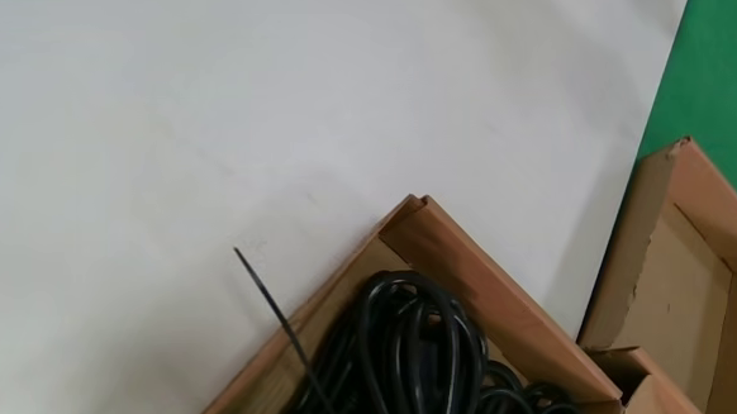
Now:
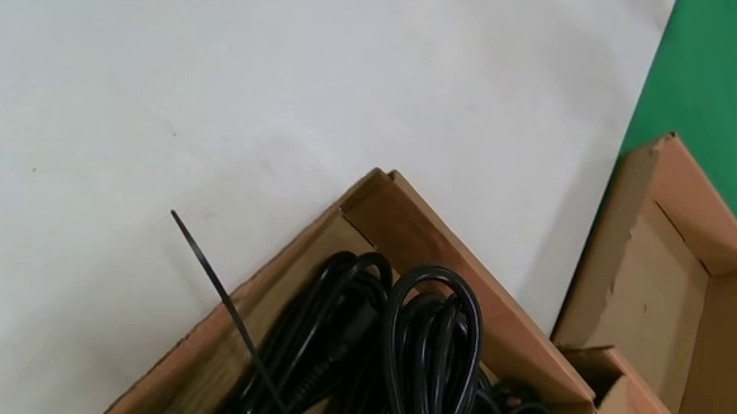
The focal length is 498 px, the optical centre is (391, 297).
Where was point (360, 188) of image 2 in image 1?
[396, 213]
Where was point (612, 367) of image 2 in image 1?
[638, 367]
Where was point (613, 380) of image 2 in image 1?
[640, 379]
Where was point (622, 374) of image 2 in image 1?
[648, 373]
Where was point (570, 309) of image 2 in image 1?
[594, 313]
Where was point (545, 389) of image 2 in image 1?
[574, 390]
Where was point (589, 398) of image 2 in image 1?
[616, 397]
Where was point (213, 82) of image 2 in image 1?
[258, 124]
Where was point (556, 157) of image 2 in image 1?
[574, 168]
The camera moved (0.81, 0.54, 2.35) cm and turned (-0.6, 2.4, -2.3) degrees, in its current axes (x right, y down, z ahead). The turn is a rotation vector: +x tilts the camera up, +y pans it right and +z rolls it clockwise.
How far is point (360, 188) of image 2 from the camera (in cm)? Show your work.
Same point in image 1: (396, 213)
Lens distortion: small
Corrected for the turn = (396, 213) rotated by (0.6, -2.4, 2.3) degrees = (379, 207)
Shift in x = 379 - 360 = 19 px
Pixels from centre = 379 - 391 = -12 px
Depth = (focal length × move right - pixels from centre × move ahead) / shift = (498 × 0.81 - (-12) × 2.35) / 19 = (403.38 - (-28.2)) / 19 = 431.58 / 19 = 22.7 cm
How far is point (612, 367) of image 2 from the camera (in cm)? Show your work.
Same point in image 1: (638, 367)
Lens distortion: small
Corrected for the turn = (638, 367) rotated by (0.6, -2.4, 2.3) degrees = (609, 370)
Shift in x = 609 - 612 = -3 px, too small to triangulate
Depth by eye ≈ 32.4 cm
